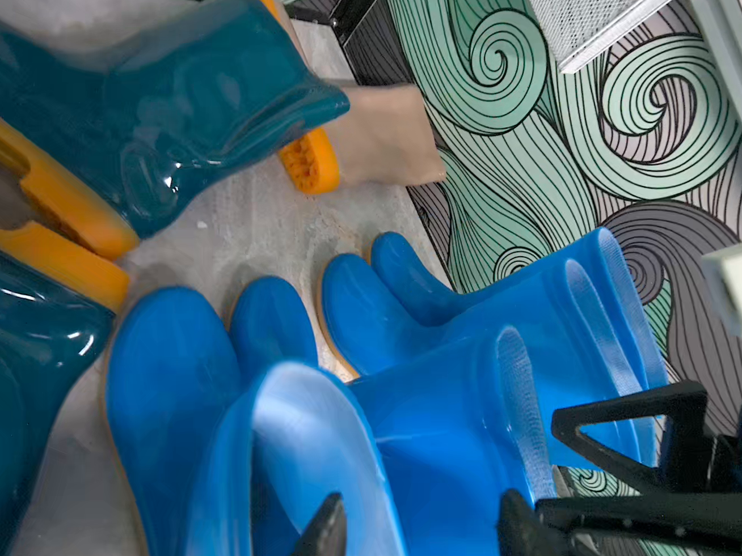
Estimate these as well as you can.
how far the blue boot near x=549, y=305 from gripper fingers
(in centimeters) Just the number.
21.2
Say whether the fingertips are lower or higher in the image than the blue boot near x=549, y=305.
lower
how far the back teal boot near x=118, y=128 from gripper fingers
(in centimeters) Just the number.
35.0
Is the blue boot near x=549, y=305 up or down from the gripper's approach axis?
down
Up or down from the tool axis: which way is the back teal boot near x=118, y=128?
up
